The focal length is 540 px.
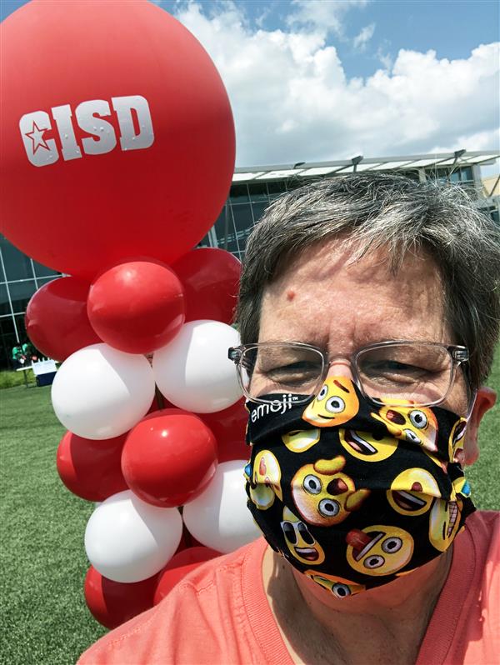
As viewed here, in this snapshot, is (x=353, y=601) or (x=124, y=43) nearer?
(x=353, y=601)

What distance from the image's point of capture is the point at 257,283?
56.9 inches

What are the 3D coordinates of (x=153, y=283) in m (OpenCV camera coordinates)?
(-0.42, -0.21, 2.36)

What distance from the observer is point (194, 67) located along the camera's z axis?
249cm

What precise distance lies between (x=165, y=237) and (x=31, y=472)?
18.1 ft

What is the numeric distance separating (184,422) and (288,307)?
1310mm

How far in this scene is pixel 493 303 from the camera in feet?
4.69

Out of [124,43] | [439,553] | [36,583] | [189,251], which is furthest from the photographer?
[36,583]

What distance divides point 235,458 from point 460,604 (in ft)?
5.51

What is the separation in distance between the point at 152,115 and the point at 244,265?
3.96ft

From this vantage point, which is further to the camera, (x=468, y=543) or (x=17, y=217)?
(x=17, y=217)

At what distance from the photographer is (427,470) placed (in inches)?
46.1

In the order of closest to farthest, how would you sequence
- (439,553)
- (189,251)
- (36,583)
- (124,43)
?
1. (439,553)
2. (124,43)
3. (189,251)
4. (36,583)

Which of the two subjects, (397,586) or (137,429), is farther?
(137,429)

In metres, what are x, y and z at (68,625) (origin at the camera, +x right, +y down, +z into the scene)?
(-1.15, 1.86, 3.40)

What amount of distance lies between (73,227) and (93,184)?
219mm

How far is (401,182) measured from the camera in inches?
55.7

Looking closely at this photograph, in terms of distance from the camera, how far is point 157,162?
2383 mm

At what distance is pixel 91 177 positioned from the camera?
2330 mm

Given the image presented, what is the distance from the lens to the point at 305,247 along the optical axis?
1.33 metres

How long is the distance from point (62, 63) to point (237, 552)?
6.68 feet

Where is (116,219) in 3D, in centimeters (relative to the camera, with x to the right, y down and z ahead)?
(-60, -51, 242)

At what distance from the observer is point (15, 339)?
21781 mm
